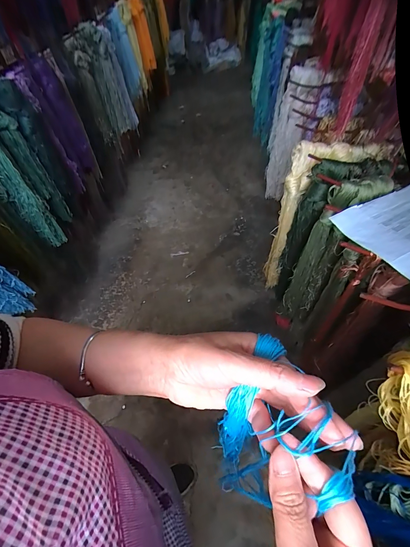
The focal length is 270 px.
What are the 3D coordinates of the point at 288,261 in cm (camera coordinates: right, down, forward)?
(26.3, -3.6, 85.2)

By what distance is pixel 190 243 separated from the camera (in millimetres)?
1817

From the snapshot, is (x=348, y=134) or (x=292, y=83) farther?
(x=292, y=83)

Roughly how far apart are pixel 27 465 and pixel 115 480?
0.07m

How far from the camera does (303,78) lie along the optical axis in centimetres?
96.0

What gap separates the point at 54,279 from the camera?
1532 mm

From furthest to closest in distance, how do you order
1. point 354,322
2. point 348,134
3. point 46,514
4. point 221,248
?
point 221,248, point 348,134, point 354,322, point 46,514

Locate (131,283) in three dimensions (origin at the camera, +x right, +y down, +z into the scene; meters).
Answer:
(-0.447, 0.058, 1.648)

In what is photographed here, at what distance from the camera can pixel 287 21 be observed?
121.1 cm

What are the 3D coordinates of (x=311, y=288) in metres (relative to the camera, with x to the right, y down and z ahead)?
(0.307, 0.043, 0.780)

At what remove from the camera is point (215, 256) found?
169.5 centimetres

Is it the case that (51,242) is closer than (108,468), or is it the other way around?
(108,468)

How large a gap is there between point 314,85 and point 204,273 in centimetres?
104.2

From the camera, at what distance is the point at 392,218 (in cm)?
46.7

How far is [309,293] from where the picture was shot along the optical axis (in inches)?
31.51

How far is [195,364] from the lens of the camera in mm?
217

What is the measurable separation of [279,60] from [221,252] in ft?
3.25

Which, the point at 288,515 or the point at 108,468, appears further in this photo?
the point at 108,468

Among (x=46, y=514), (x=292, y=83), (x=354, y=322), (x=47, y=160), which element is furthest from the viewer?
(x=47, y=160)

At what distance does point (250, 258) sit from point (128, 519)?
153.9 cm

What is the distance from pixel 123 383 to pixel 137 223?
1814 millimetres

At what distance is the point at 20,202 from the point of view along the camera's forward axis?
3.376 feet

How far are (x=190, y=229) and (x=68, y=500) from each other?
1781 millimetres
